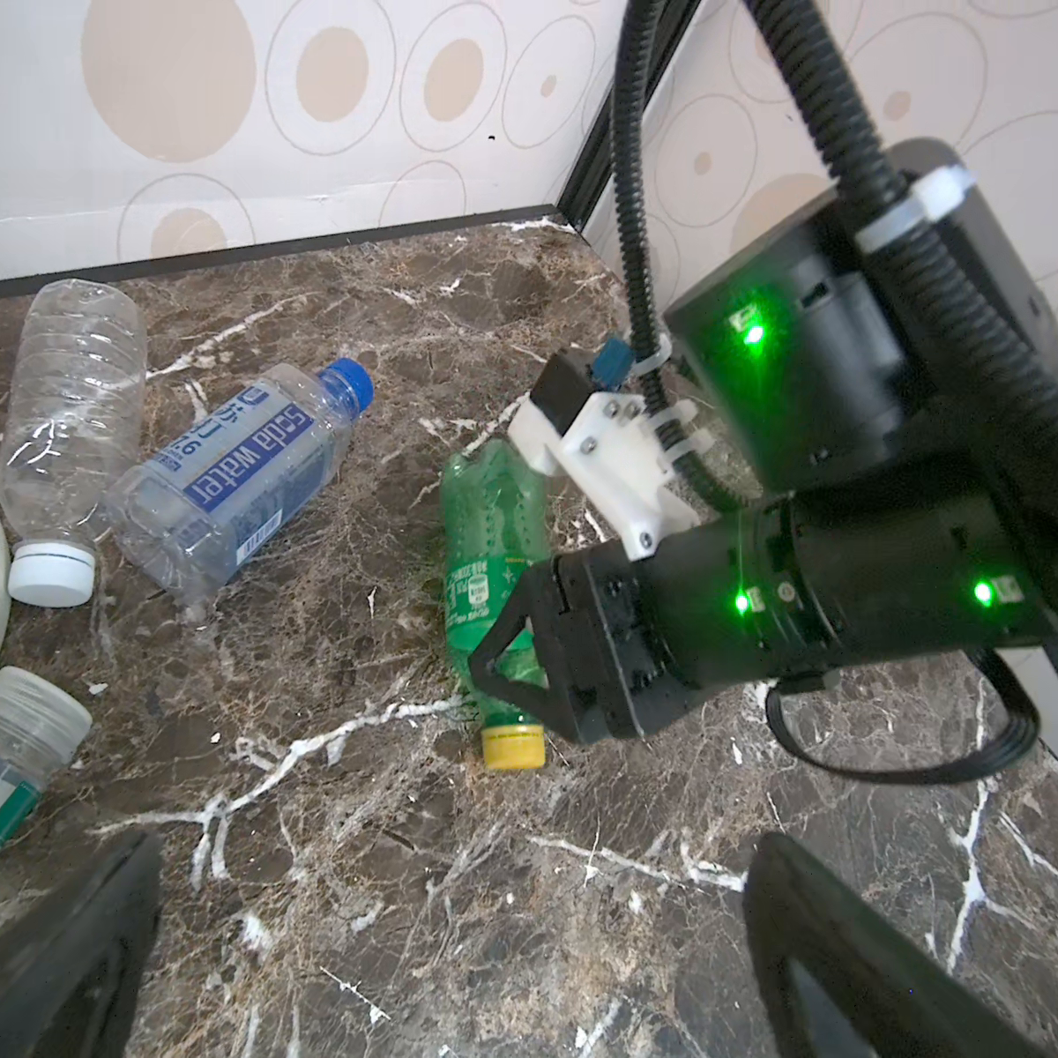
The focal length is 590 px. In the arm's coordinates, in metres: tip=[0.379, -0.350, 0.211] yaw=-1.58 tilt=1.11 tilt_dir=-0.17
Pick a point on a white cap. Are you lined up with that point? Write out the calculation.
White cap: at (50, 578)
Going straight down, the gripper lands at: (302, 939)
Error right in the image ≈ -0.128 m
Error up in the image ≈ 0.122 m
Image right, in the arm's axes = (cos(yaw), sin(yaw)) = (cos(-1.58), sin(-1.58)) = (-0.009, -1.000)
Image up, in the arm's axes = (-sin(yaw), cos(yaw)) = (1.000, -0.009)
Move = error right × image right + error up × image up = -0.128 × (-0.009, -1.000) + 0.122 × (1.000, -0.009) = (0.123, 0.127) m
Target = tip + move = (0.379, -0.350) + (0.123, 0.127) = (0.502, -0.223) m
Length of the move = √(0.123² + 0.127²) = 0.177 m
Lined up (within 0.02 m)? 0.177 ≥ 0.02, so no
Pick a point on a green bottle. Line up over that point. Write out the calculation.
Green bottle: at (491, 490)
Going straight down, the gripper lands at: (302, 939)
Error right in the image ≈ 0.071 m
Error up in the image ≈ 0.196 m
Image right, in the arm's axes = (cos(yaw), sin(yaw)) = (cos(-1.58), sin(-1.58)) = (-0.009, -1.000)
Image up, in the arm's axes = (-sin(yaw), cos(yaw)) = (1.000, -0.009)
Move = error right × image right + error up × image up = 0.071 × (-0.009, -1.000) + 0.196 × (1.000, -0.009) = (0.195, -0.073) m
Target = tip + move = (0.379, -0.350) + (0.195, -0.073) = (0.574, -0.423) m
Length of the move = √(0.195² + (-0.073)²) = 0.208 m
Lined up already (within 0.02 m)? 0.208 ≥ 0.02, so no
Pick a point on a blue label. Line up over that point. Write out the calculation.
Blue label: at (239, 465)
Going straight down, the gripper lands at: (302, 939)
Error right in the image ≈ -0.061 m
Error up in the image ≈ 0.175 m
Image right, in the arm's axes = (cos(yaw), sin(yaw)) = (cos(-1.58), sin(-1.58)) = (-0.009, -1.000)
Image up, in the arm's axes = (-sin(yaw), cos(yaw)) = (1.000, -0.009)
Move = error right × image right + error up × image up = -0.061 × (-0.009, -1.000) + 0.175 × (1.000, -0.009) = (0.176, 0.059) m
Target = tip + move = (0.379, -0.350) + (0.176, 0.059) = (0.555, -0.291) m
Length of the move = √(0.176² + 0.059²) = 0.186 m
Lined up already (within 0.02 m)? 0.186 ≥ 0.02, so no
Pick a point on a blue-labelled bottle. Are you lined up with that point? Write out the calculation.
Blue-labelled bottle: at (197, 509)
Going straight down, the gripper lands at: (302, 939)
Error right in the image ≈ -0.073 m
Error up in the image ≈ 0.148 m
Image right, in the arm's axes = (cos(yaw), sin(yaw)) = (cos(-1.58), sin(-1.58)) = (-0.009, -1.000)
Image up, in the arm's axes = (-sin(yaw), cos(yaw)) = (1.000, -0.009)
Move = error right × image right + error up × image up = -0.073 × (-0.009, -1.000) + 0.148 × (1.000, -0.009) = (0.149, 0.072) m
Target = tip + move = (0.379, -0.350) + (0.149, 0.072) = (0.528, -0.278) m
Length of the move = √(0.149² + 0.072²) = 0.165 m
Lined up (within 0.02 m)? 0.165 ≥ 0.02, so no
